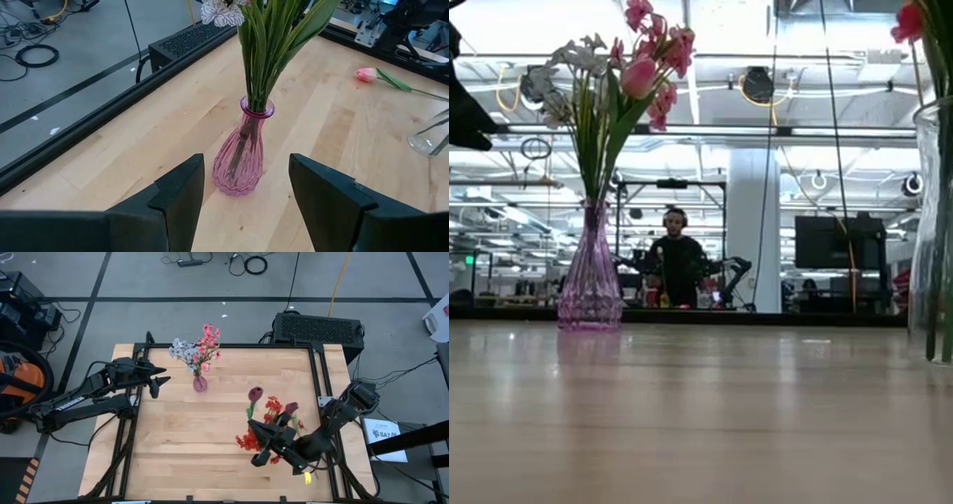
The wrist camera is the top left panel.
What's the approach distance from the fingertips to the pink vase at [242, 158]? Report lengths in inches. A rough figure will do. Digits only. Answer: 6
